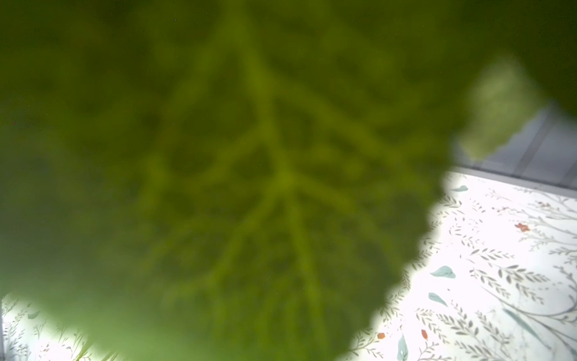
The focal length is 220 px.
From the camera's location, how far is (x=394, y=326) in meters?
0.290

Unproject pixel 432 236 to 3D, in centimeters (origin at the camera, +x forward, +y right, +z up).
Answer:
(35.9, 22.9, -8.3)

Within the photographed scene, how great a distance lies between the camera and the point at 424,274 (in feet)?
1.065

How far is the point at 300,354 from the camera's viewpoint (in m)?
0.066

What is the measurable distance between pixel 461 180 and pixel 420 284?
8.74 inches

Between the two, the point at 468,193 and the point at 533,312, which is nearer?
the point at 533,312

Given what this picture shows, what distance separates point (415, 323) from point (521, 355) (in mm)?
99

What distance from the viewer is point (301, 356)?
62 millimetres

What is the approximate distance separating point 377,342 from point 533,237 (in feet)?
0.885

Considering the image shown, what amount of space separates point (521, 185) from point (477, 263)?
0.588 feet

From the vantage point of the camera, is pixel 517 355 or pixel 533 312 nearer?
pixel 517 355

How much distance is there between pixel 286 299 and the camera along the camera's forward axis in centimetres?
6.6

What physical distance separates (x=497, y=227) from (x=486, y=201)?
0.048 meters

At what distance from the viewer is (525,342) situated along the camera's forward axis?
0.259m

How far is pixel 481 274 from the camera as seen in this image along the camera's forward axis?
1.022 ft

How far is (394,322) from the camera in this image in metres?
0.293

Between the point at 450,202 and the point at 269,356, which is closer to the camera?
the point at 269,356

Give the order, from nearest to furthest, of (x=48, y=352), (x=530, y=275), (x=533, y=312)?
(x=533, y=312), (x=530, y=275), (x=48, y=352)

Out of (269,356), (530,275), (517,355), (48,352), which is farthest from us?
(48,352)

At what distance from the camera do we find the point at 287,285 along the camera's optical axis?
0.065 m

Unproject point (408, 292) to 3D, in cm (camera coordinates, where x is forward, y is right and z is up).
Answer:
(31.3, 16.7, -14.5)

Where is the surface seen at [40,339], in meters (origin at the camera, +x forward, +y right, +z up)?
(0.366, -0.438, -0.262)

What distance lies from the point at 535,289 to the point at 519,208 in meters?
0.128
